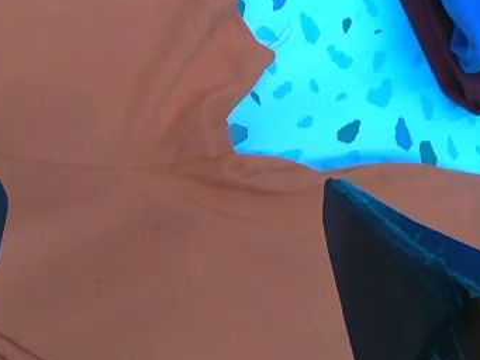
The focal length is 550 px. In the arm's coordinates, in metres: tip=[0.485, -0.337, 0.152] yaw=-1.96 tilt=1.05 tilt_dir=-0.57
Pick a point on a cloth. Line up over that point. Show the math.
Cloth: at (162, 300)
Spot straight below the gripper: (88, 194)
Error right in the image: about 0.039 m
Error up in the image: about -0.054 m
Image right, in the arm's axes = (cos(yaw), sin(yaw)) = (cos(-1.96), sin(-1.96)) = (-0.379, -0.925)
Image up, in the arm's axes = (-sin(yaw), cos(yaw)) = (0.925, -0.379)
Move = error right * image right + error up * image up = 0.039 * (-0.379, -0.925) + (-0.054) * (0.925, -0.379) = (-0.065, -0.016) m
Goal = tip + move = (0.485, -0.337) + (-0.065, -0.016) = (0.420, -0.353) m
Length of the move = sqrt((-0.065)^2 + (-0.016)^2) = 0.067 m
Lined up before moving (within 0.02 m)? 0.067 >= 0.02, so no
